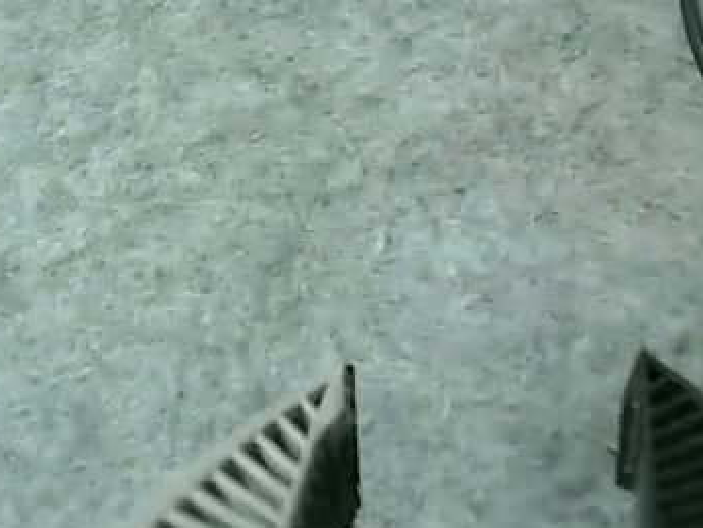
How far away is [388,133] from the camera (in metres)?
0.223

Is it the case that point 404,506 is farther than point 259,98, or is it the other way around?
point 259,98

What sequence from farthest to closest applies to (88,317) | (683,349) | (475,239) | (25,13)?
(25,13) > (88,317) > (475,239) > (683,349)

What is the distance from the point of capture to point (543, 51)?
0.724 ft

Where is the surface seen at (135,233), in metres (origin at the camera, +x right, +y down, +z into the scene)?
(-0.052, -0.008, 0.231)

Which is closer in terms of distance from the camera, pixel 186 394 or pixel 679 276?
pixel 679 276

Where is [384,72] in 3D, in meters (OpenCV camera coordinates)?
(0.008, -0.048, 0.231)

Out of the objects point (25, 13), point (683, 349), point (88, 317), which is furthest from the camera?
point (25, 13)

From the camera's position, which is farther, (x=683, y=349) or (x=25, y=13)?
(x=25, y=13)

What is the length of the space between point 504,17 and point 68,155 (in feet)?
0.387

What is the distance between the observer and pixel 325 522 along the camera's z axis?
0.109m

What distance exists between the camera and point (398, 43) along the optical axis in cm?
23.4

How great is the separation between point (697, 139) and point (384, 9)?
3.51 inches

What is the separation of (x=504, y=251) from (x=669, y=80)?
2.26 inches

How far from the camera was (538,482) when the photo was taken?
0.179 m

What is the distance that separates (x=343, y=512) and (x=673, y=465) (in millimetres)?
41

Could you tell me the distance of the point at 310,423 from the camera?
11.4 centimetres

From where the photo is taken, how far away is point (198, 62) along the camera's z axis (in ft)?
0.818

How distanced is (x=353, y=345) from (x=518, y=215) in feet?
0.154

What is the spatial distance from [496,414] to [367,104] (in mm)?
86

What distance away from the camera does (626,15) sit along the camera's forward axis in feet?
0.716

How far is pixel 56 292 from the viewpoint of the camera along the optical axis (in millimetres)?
231

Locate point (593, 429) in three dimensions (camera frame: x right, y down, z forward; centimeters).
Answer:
(4.8, 3.3, 18.0)
